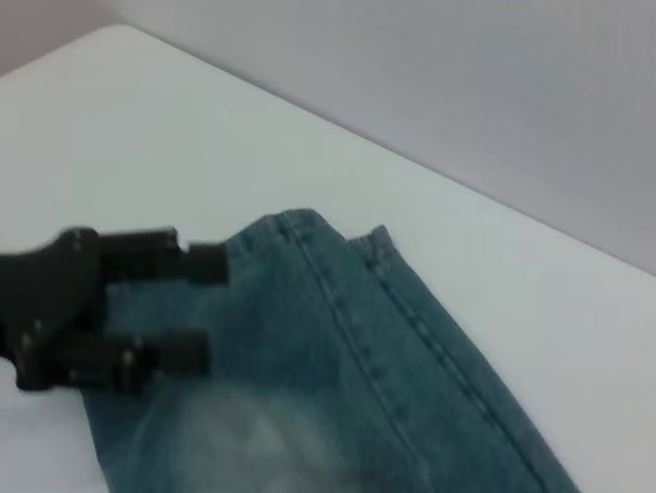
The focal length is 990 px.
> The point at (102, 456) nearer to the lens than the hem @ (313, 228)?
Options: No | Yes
Yes
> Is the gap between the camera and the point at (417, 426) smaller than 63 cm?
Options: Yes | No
Yes
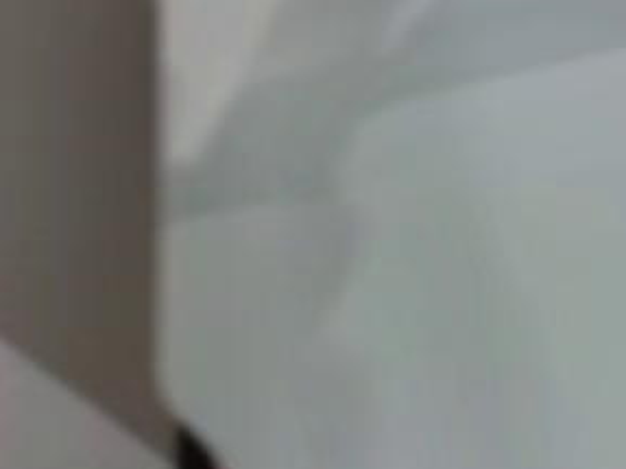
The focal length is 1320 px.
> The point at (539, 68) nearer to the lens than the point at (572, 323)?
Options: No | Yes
No
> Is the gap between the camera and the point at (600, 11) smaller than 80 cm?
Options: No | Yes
Yes
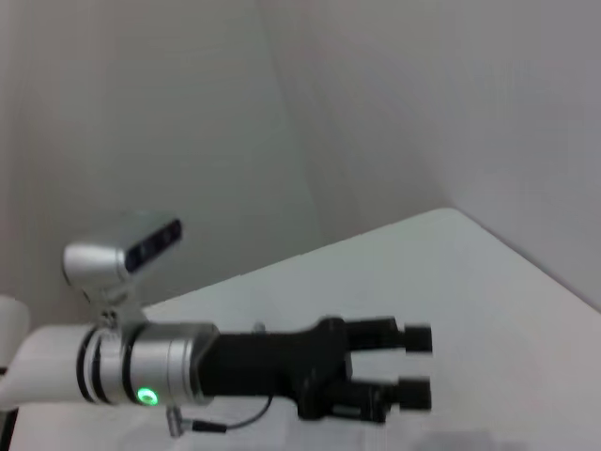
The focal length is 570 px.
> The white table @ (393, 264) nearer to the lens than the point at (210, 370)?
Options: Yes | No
No
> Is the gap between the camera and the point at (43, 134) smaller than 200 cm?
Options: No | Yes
Yes
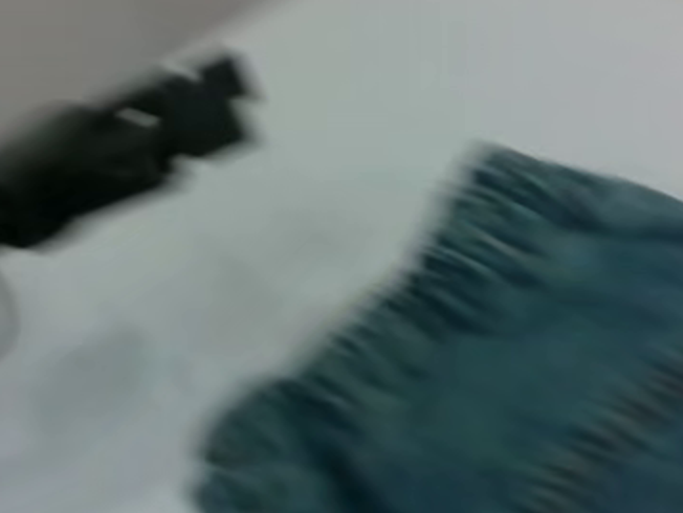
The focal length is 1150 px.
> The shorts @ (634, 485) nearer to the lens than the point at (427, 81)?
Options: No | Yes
Yes
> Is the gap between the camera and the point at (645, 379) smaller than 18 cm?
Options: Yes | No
No
